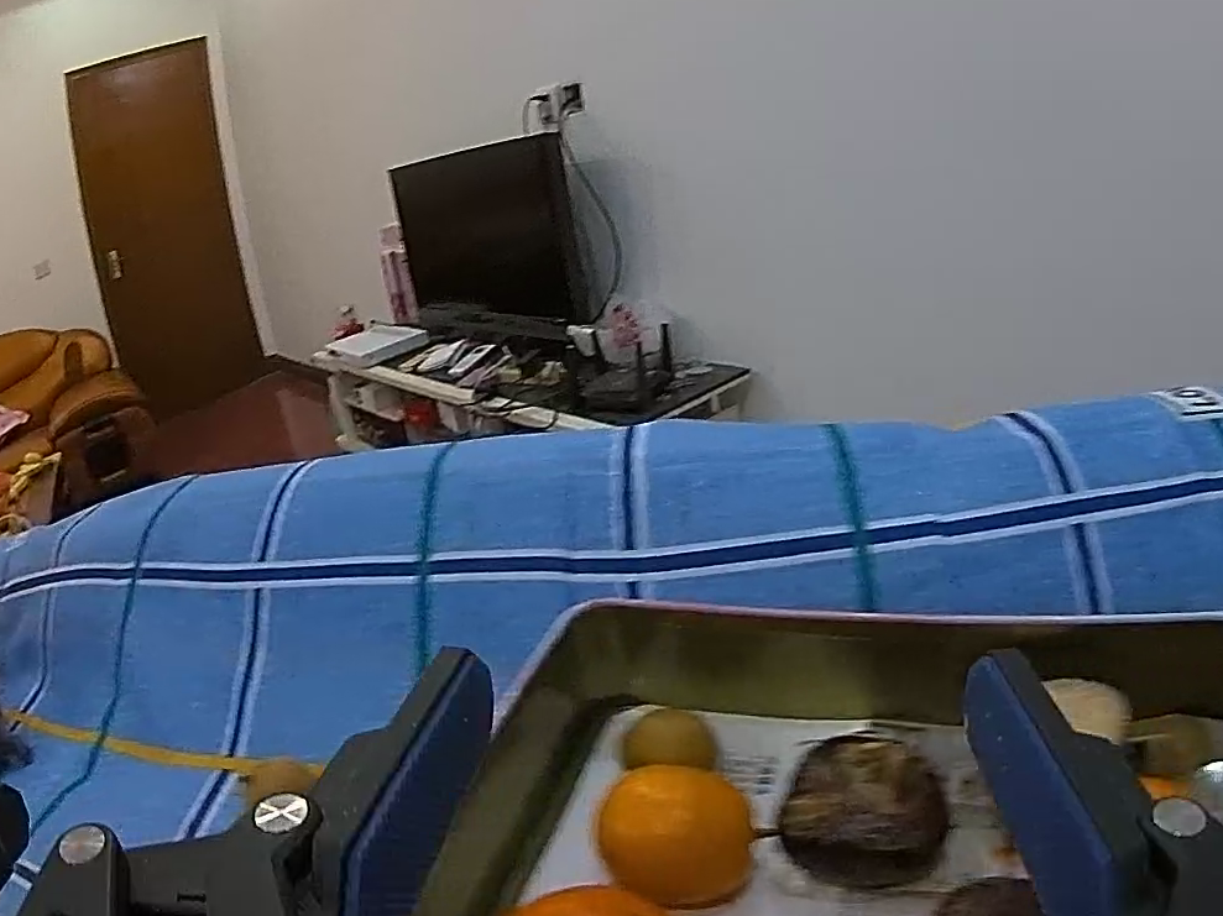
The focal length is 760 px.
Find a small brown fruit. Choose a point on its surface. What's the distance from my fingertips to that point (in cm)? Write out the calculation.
Where the fingertips would meet: pixel (731, 666), depth ≈ 12.9 cm
Small brown fruit: pixel (670, 738), depth ≈ 19.6 cm
Ahead = object depth − fingertip depth = 19.6 − 12.9 = 6.7 cm
Right of the fingertips ≈ -1.6 cm
Down from the fingertips ≈ 4.0 cm
Total distance = √(ahead² + right² + down²) = √(6.7² + (-1.6)² + 4.0²) = 8.0 cm
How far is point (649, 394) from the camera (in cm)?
143.5
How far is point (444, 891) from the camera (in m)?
0.149
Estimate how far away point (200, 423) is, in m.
3.296
